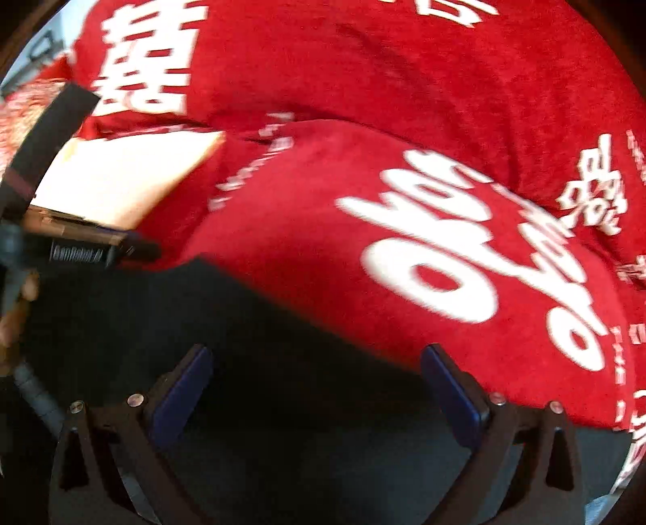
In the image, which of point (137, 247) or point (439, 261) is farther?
point (439, 261)

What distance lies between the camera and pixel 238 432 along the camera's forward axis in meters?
0.116

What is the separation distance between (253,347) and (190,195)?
219 mm

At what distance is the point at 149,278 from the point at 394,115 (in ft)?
1.102

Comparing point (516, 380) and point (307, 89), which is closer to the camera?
point (516, 380)

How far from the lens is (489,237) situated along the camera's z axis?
225 millimetres

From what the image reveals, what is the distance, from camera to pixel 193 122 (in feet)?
1.119

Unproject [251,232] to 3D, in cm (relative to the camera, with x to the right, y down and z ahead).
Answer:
(-6.3, -4.1, 22.8)

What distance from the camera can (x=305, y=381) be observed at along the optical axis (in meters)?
0.132

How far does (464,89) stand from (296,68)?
224 mm

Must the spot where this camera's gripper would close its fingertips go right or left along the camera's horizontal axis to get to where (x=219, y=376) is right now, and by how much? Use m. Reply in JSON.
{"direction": "left", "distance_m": 0.060}

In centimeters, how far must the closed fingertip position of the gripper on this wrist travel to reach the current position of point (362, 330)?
4.7

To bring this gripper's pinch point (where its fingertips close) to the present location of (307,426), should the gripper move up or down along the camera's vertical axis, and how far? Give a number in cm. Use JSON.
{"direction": "down", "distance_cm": 4.8}

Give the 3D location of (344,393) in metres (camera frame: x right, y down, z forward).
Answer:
(0.015, 0.068, 0.130)

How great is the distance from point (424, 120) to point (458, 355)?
0.939 feet

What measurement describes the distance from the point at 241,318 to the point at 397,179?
0.233 metres

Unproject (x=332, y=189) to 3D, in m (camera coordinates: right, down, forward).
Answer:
(0.016, -0.090, 0.254)

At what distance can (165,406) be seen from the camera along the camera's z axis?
66 mm

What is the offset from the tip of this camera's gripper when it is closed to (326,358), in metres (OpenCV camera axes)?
(0.004, 0.012, 0.010)

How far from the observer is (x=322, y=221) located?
227 millimetres

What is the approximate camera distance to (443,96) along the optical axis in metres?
0.222

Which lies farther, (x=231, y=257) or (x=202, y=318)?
(x=231, y=257)

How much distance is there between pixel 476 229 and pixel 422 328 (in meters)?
0.148

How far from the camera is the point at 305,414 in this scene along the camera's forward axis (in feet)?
0.406

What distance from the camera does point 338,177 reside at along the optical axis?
266 mm

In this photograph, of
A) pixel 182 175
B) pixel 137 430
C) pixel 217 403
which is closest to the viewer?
pixel 137 430

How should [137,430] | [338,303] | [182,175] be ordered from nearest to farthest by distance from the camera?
1. [137,430]
2. [338,303]
3. [182,175]
